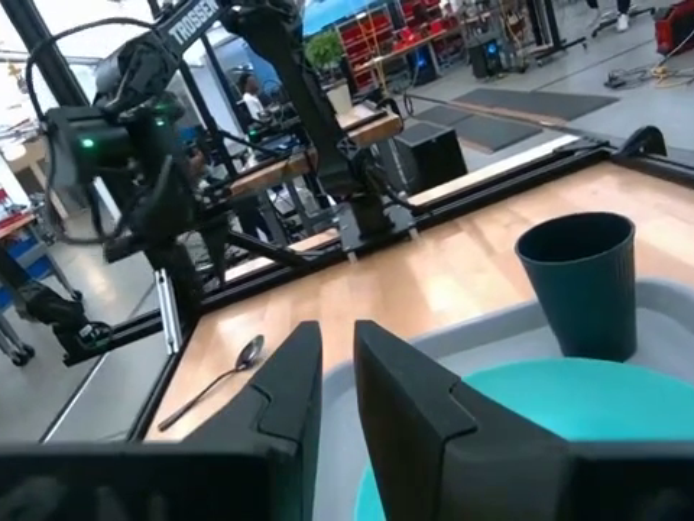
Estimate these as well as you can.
Query: Distance of the cup at pixel 580,274 from the lens? No need to be exact.
Result: Roughly 335 millimeters.
Query: Left or right: where is the cup at pixel 580,274 relative to the jaws?
Result: Right.
